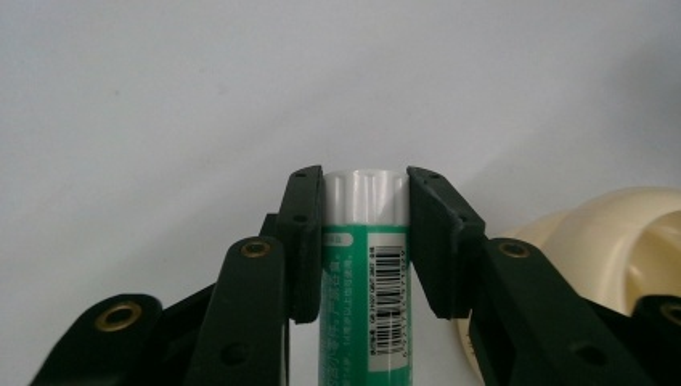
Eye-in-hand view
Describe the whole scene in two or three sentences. Two black gripper fingers are closed around a green cylindrical stick with a white top and a barcode on its label. A cream-coloured rounded object sits partly in view on the right. The background is a plain pale grey surface.
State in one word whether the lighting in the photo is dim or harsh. Dim
Would you say the white cap at (367, 198) lies more than 0.2 m from where the camera is? Write 1 for yes and 0 for no. 0
Estimate how far from the lens the spot at pixel (358, 124) is. (in meters) about 0.230 m
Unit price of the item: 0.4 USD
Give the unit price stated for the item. 0.4 USD
If you stretched a string from the spot at pixel (358, 124) straight to the white cap at (367, 198), how long would it be? (in meters) about 0.149 m
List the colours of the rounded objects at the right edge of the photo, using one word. Cream
